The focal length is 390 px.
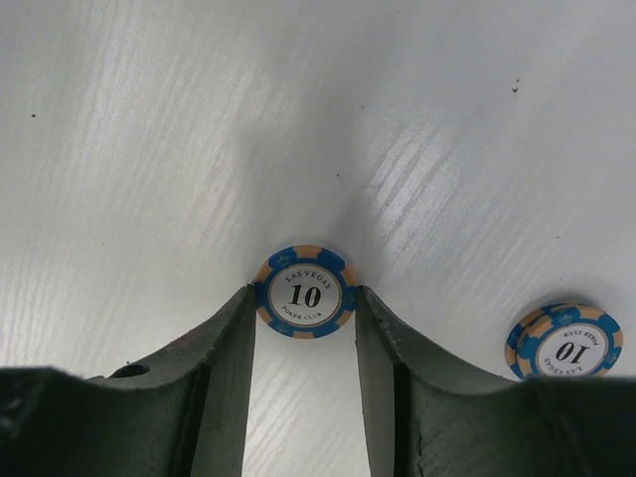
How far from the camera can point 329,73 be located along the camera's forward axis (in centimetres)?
12.2

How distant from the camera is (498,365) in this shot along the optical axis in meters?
0.166

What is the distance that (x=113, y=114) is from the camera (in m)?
0.126

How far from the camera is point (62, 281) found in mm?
149

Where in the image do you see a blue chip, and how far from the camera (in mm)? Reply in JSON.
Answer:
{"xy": [305, 294], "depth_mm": 145}

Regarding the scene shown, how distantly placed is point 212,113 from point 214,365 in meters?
0.083

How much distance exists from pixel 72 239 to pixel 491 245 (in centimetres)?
15.6

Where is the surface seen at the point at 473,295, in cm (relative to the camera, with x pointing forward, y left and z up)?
(15.3, -6.1, -2.1)

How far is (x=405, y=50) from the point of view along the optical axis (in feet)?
0.391

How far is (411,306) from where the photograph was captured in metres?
0.155

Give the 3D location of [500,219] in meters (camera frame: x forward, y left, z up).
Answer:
(0.141, -0.066, 0.008)

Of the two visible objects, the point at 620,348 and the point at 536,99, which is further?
the point at 620,348

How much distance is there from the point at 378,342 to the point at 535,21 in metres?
0.107

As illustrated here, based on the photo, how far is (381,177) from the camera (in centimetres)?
13.4

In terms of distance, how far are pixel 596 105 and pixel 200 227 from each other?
140 millimetres

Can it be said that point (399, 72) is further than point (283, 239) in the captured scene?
No

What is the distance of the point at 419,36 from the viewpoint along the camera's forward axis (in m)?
0.118
